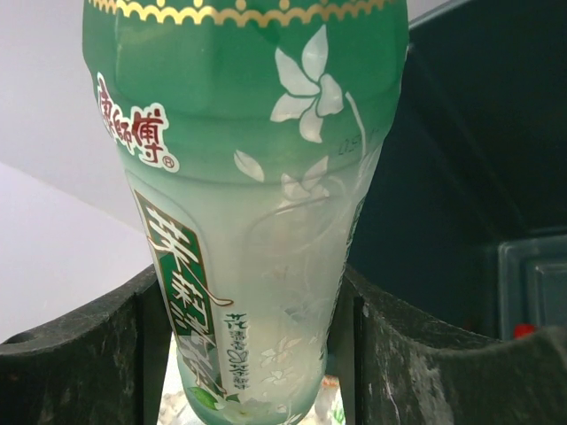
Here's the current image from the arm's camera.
1. Give the depth of the spot at pixel 112,60 relative to the camera.
6.2 centimeters.
2. How far into the scene is the spot at pixel 315,100, counting from the camera?
6.3 centimeters.
3. Is the spot at pixel 391,370 less than 10 centimeters from the camera?
Yes.
4. Are the camera and the spot at pixel 256,194 separated by more than 3.3 centimeters?
Yes.
5. What's the distance from my viewpoint to the spot at pixel 373,222?
29.3 centimeters.
6. What's the camera depth reading for the spot at pixel 463,182?
43.1 centimeters.
